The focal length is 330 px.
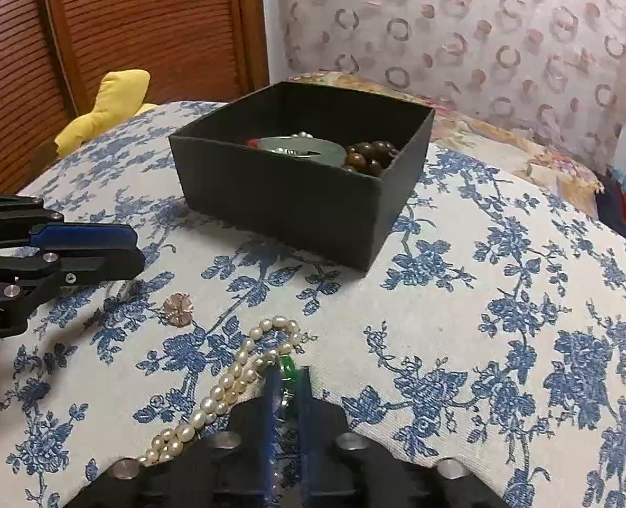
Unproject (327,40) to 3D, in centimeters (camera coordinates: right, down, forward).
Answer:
(12.1, -141.0, 180.3)

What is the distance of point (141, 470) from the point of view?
58mm

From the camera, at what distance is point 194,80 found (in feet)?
3.212

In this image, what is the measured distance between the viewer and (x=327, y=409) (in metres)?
0.088

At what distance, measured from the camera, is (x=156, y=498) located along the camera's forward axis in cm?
5.3

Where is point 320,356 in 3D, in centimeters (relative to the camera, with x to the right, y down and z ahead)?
(0.4, 4.4, 13.5)

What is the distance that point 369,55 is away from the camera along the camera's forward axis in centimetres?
176.1

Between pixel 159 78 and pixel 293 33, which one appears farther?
pixel 293 33

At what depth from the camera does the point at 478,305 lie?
15.5cm

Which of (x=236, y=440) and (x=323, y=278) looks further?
(x=323, y=278)

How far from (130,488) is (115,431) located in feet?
0.234

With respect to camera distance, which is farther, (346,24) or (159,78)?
(346,24)

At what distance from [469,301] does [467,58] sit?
6.410 ft

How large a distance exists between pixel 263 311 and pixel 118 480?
105mm

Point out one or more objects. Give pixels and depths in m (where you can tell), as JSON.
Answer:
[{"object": "pearl necklace", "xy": [226, 390]}, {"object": "box", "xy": [289, 205], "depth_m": 0.162}]

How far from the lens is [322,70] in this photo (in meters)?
1.977

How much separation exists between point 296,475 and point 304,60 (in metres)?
2.367

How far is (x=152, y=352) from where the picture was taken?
5.26 inches
